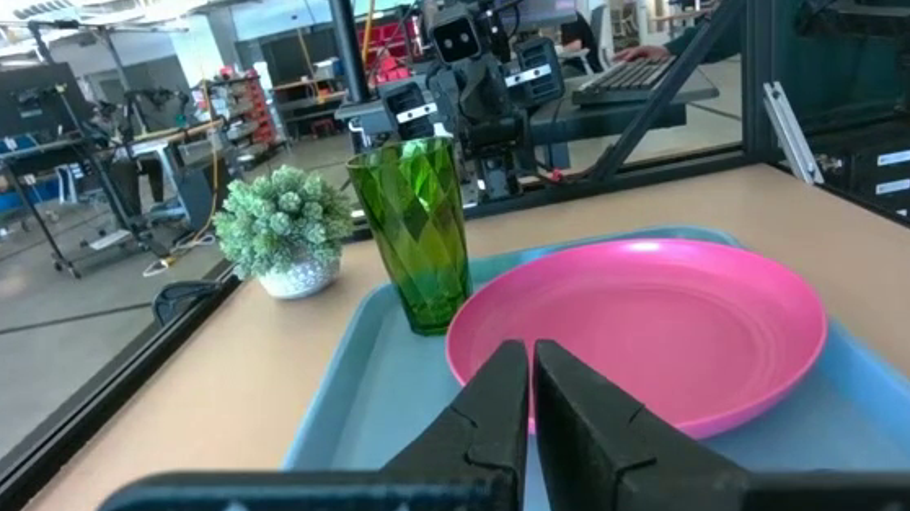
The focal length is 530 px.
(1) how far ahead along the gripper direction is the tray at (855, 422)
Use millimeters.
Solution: 133 millimeters.
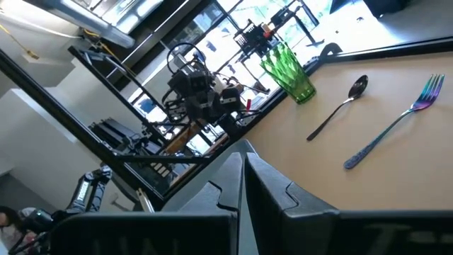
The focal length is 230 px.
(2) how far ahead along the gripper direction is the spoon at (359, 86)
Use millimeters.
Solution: 341 millimeters.
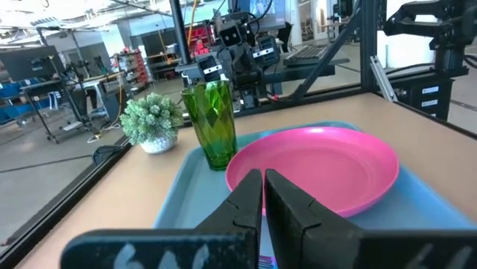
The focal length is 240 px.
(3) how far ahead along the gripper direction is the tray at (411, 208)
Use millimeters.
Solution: 142 millimeters.
